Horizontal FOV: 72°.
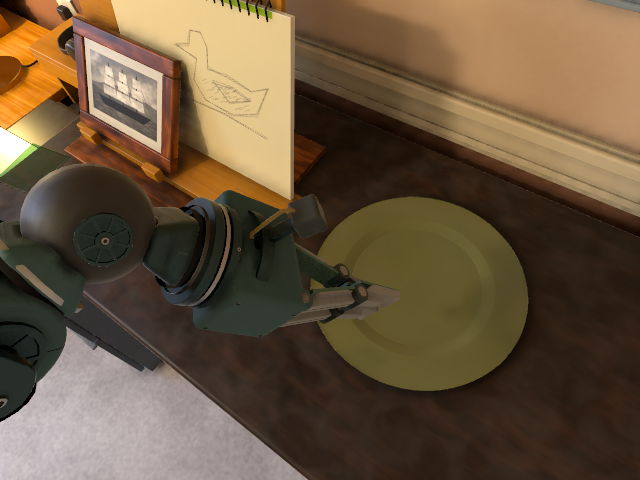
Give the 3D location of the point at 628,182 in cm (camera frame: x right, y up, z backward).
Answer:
(42.9, 8.0, -61.0)

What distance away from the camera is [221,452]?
141.1 centimetres

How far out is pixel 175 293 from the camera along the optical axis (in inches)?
13.47

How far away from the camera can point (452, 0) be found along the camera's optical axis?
0.578m

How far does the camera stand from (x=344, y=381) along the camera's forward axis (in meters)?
0.571

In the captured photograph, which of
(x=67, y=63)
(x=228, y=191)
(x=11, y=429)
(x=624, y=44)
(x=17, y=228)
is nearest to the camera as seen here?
(x=17, y=228)

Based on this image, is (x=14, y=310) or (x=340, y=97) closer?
(x=14, y=310)

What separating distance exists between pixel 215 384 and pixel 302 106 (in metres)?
0.535

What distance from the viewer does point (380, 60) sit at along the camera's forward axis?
72.7 centimetres

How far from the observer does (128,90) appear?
72.5 cm

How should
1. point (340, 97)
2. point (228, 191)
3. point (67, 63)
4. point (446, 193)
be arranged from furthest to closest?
point (67, 63)
point (340, 97)
point (446, 193)
point (228, 191)

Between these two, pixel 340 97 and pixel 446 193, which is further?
pixel 340 97

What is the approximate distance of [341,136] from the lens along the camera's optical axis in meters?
0.799

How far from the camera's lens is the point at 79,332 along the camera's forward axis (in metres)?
1.205

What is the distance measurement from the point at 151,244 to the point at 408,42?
53.6 cm

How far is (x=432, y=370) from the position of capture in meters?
0.556

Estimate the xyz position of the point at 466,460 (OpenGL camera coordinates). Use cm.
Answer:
(17.1, -25.7, -51.1)

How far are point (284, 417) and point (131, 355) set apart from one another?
105.2 centimetres

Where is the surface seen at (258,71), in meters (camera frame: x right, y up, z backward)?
(-0.080, 0.219, -0.571)

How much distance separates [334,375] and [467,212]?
1.044ft

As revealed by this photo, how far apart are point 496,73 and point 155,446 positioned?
1.459 meters

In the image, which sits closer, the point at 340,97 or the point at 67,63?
the point at 340,97

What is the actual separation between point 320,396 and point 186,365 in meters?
0.190
